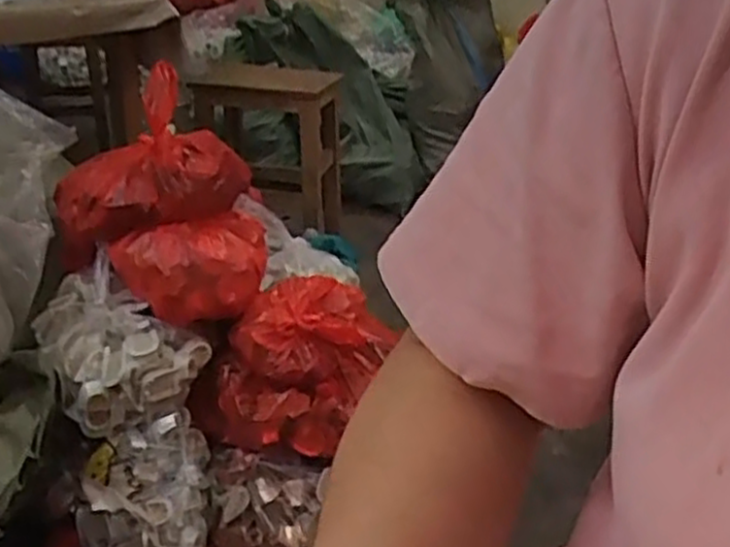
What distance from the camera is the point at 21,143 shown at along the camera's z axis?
109.5 cm

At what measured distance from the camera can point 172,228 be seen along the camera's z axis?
1.07m

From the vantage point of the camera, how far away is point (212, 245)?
3.552 feet

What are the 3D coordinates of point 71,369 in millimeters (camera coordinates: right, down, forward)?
(-387, 126, 1018)

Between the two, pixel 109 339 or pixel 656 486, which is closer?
pixel 656 486

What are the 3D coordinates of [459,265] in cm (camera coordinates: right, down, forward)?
(3.6, -0.3, 29.2)

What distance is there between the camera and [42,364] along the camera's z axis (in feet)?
3.33

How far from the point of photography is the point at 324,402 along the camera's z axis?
1.09 meters

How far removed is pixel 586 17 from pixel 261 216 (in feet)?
3.43

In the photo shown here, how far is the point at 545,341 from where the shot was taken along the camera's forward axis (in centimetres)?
27.2

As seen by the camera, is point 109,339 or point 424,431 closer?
point 424,431

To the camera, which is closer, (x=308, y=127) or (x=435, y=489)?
(x=435, y=489)

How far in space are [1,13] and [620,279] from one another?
1287mm

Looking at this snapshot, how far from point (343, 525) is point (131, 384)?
0.80 m

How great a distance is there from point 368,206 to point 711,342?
2.44 m

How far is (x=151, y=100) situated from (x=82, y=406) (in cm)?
47.1

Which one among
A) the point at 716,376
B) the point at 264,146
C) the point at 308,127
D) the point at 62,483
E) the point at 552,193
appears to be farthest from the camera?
the point at 264,146

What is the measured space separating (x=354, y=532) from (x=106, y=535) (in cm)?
81.8

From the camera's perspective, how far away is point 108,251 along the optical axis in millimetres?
1105

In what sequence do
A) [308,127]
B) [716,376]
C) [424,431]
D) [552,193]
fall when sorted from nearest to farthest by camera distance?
1. [716,376]
2. [552,193]
3. [424,431]
4. [308,127]

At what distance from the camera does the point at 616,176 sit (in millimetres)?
236

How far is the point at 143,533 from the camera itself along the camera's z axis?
3.201 ft

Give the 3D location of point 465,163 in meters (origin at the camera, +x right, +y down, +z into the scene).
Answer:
(0.039, -0.043, 0.304)
